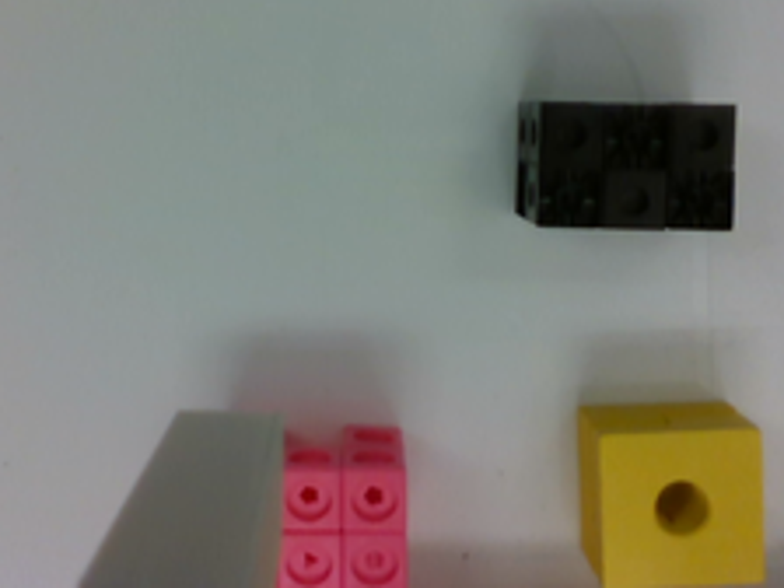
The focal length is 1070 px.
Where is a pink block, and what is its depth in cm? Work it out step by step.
Position in the image: (372, 470)
Edge pixels: (344, 481), (404, 481)
Span in the image = 404 - 344 = 60 px
Real span ≈ 1.8 cm
Distance = focal length * real span / span in the image = 1070 * 1.8 / 60 = 32.1 cm
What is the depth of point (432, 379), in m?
0.361
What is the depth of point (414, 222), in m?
0.358
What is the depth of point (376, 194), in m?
0.357
